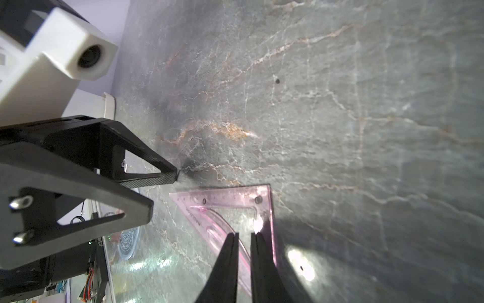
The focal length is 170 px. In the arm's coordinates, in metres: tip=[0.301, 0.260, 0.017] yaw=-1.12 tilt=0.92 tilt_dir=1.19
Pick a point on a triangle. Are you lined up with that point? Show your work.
Triangle: pixel (236, 199)
Where the gripper would land, going straight down: (257, 238)
Error right in the picture ≈ -0.019 m
Error up in the picture ≈ 0.020 m
Picture right, in the arm's axes = (cos(yaw), sin(yaw)) = (cos(-1.12), sin(-1.12)) = (0.436, -0.900)
Picture up, in the arm's axes = (-sin(yaw), cos(yaw)) = (0.900, 0.436)
Move = error right × picture right + error up × picture up = -0.019 × (0.436, -0.900) + 0.020 × (0.900, 0.436) = (0.010, 0.026) m
Goal = tip + move = (0.301, 0.260) + (0.010, 0.026) = (0.311, 0.286) m
Distance to move = √(0.010² + 0.026²) = 0.028 m
Lined up (within 0.02 m)? 0.028 ≥ 0.02, so no
